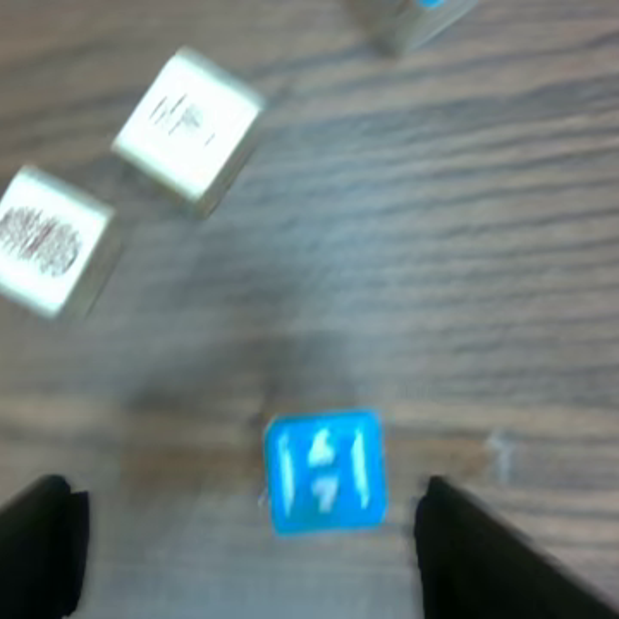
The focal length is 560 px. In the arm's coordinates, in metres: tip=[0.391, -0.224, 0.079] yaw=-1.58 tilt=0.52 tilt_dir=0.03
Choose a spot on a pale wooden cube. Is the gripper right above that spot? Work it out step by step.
Pale wooden cube: at (45, 255)
Where the gripper would land: (233, 434)
Offset right in the picture ≈ -0.052 m
Offset up in the picture ≈ 0.053 m
Picture right, in the arm's axes = (cos(yaw), sin(yaw)) = (cos(-1.58), sin(-1.58)) = (-0.009, -1.000)
Picture up, in the arm's axes = (-sin(yaw), cos(yaw)) = (1.000, -0.009)
Move = offset right × picture right + offset up × picture up = -0.052 × (-0.009, -1.000) + 0.053 × (1.000, -0.009) = (0.053, 0.052) m
Target = tip + move = (0.391, -0.224) + (0.053, 0.052) = (0.444, -0.172) m
Distance to move = √(0.053² + 0.052²) = 0.074 m
Lined up (within 0.02 m)? 0.074 ≥ 0.02, so no
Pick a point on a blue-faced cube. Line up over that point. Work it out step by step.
Blue-faced cube: at (324, 447)
Where the gripper would land: (233, 434)
Offset right in the picture ≈ 0.024 m
Offset up in the picture ≈ 0.002 m
Picture right, in the arm's axes = (cos(yaw), sin(yaw)) = (cos(-1.58), sin(-1.58)) = (-0.009, -1.000)
Picture up, in the arm's axes = (-sin(yaw), cos(yaw)) = (1.000, -0.009)
Move = offset right × picture right + offset up × picture up = 0.024 × (-0.009, -1.000) + 0.002 × (1.000, -0.009) = (0.002, -0.024) m
Target = tip + move = (0.391, -0.224) + (0.002, -0.024) = (0.393, -0.248) m
Distance to move = √(0.002² + (-0.024)²) = 0.024 m
Already lined up (within 0.02 m)? 0.024 ≥ 0.02, so no
